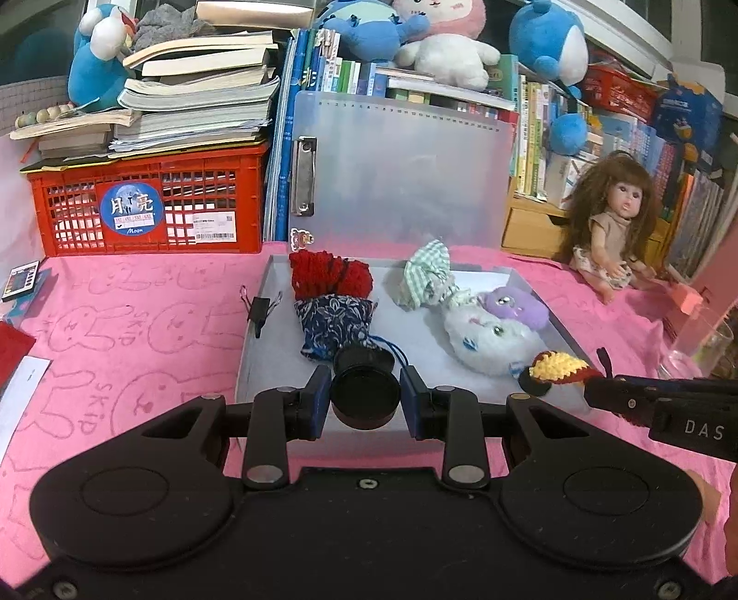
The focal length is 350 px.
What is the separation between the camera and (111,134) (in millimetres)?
323

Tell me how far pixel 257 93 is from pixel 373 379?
0.356 metres

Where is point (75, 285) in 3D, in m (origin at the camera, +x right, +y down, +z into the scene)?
(-0.373, -0.007, 0.322)

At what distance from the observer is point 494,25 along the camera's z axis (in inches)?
19.55

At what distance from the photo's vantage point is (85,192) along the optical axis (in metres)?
0.351

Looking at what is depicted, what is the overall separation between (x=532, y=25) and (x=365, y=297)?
55.7cm

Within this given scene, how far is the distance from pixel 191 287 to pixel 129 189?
0.179m

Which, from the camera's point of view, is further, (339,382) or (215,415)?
(339,382)

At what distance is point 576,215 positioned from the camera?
20.21 inches

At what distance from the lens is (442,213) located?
0.487m

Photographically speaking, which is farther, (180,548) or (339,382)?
(339,382)

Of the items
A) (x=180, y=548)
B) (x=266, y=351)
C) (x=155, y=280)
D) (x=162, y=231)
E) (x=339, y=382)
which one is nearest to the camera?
(x=180, y=548)

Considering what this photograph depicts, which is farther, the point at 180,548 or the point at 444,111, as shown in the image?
the point at 444,111

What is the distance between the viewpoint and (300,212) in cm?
42.1

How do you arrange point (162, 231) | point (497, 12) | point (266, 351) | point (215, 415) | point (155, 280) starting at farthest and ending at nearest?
point (497, 12)
point (162, 231)
point (155, 280)
point (266, 351)
point (215, 415)

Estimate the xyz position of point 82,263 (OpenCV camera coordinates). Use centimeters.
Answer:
(-40.6, -3.9, 36.4)

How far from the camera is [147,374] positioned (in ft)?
0.792

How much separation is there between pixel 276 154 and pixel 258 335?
251mm

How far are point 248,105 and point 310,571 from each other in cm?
42.7

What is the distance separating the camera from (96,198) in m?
0.358

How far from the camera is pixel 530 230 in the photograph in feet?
1.771

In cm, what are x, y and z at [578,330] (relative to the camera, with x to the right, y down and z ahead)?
(26.8, 5.0, 37.7)

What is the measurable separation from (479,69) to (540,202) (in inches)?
10.22
